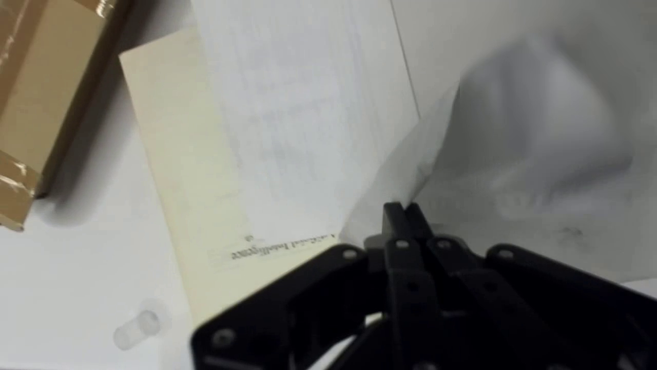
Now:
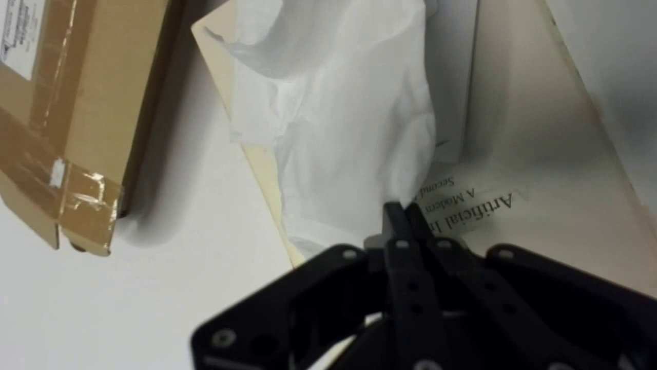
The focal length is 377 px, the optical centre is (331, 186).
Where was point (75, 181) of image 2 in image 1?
[2, 165]
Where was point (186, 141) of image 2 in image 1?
[108, 141]
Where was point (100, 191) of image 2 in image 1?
[21, 176]
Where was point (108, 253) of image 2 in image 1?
[21, 229]
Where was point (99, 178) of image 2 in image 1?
[22, 166]
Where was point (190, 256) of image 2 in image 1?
[99, 240]
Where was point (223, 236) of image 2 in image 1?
[130, 227]
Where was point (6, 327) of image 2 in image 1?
out of view
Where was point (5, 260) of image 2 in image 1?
out of view
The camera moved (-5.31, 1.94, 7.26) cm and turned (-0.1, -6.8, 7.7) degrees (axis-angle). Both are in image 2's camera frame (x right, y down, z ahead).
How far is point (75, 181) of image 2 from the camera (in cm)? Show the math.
Same point in image 1: (2, 165)
Lens distortion: small
With the camera's turn undone = (2, 165) rotated by (0.1, 6.8, -7.7) degrees = (74, 204)
Parallax in y = 204 - 181 = 23 px
Pixels from centre = 204 - 186 = 18 px
Depth = (focal length · move down - pixels from centre · move ahead) / parallax = (377 · 1.94 - 18 · 7.26) / 23 = (731.38 - 130.68) / 23 = 600.7 / 23 = 26.1 cm
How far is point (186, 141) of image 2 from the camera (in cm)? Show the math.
Same point in image 1: (108, 141)
Lens distortion: small
With the camera's turn undone = (108, 141) rotated by (0.1, 6.8, -7.7) degrees = (161, 169)
Parallax in y = 169 - 141 = 28 px
Pixels from centre = 169 - 186 = -17 px
Depth = (focal length · move down - pixels from centre · move ahead) / parallax = (377 · 1.94 - (-17) · 7.26) / 28 = (731.38 - (-123.42)) / 28 = 854.8 / 28 = 30.5 cm
